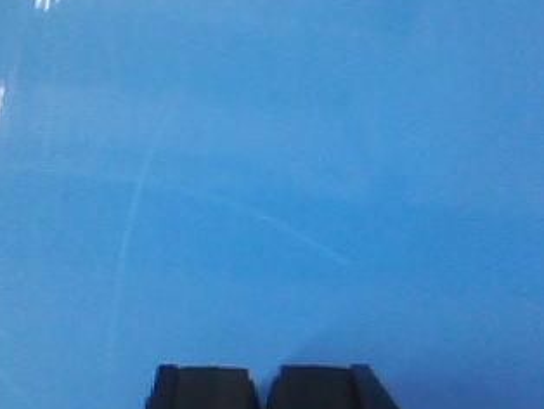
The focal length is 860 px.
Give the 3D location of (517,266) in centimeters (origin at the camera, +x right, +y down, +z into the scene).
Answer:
(4.2, 1.1, 15.0)

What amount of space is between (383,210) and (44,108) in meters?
0.062

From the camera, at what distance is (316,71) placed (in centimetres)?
15.4

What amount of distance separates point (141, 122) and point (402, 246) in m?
0.051

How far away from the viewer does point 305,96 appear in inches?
6.03

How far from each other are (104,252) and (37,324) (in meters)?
0.016

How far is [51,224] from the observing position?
0.480ft

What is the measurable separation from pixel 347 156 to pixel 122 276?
4.4cm

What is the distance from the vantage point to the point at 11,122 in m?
0.149

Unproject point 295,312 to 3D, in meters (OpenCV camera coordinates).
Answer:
(0.004, 0.018, 0.146)

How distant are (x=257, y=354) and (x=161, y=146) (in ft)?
0.130

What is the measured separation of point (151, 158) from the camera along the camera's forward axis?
0.491ft

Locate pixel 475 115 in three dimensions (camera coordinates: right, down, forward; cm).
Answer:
(3.6, -1.6, 15.4)

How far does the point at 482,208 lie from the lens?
0.497 feet

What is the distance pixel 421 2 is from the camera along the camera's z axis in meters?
0.158

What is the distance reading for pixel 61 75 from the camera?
0.495 ft

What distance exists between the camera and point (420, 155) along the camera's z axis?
153 mm

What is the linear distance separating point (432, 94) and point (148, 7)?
53mm
